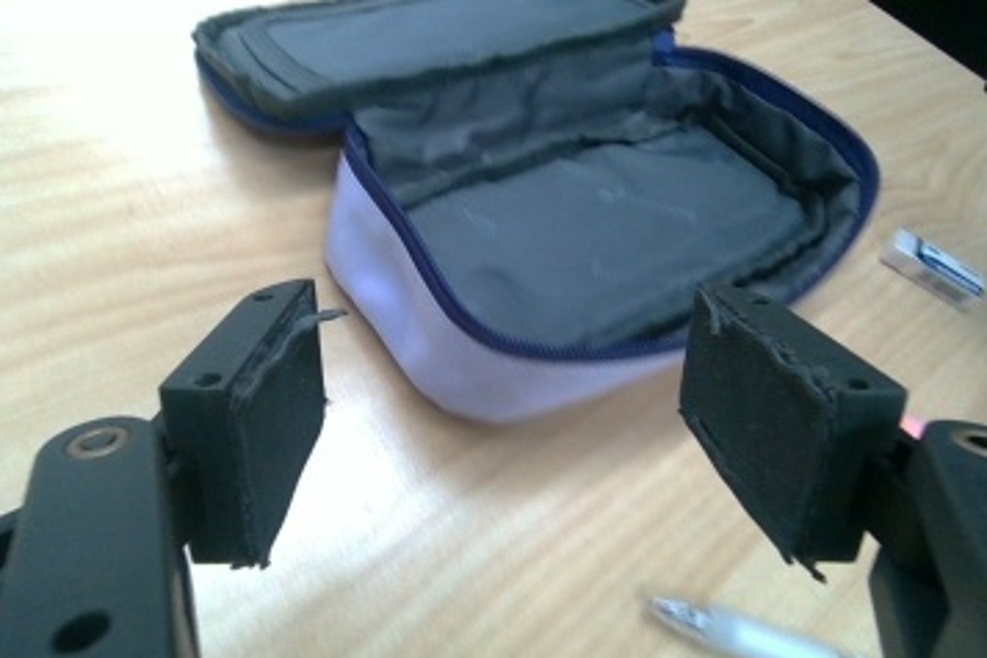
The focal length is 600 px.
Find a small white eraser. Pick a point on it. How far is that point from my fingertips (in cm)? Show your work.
Where the fingertips would meet: pixel (493, 306), depth ≈ 10.8 cm
Small white eraser: pixel (938, 266), depth ≈ 27.8 cm
Forward = object depth - fingertip depth = 27.8 - 10.8 = 17.0 cm
Right of the fingertips ≈ 21.6 cm
Down from the fingertips ≈ -2.6 cm
Distance = √(forward² + right² + down²) = √(17.0² + 21.6² + (-2.6)²) = 27.6 cm
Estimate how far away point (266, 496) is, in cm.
7.5
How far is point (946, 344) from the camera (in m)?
0.266
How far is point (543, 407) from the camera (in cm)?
18.2
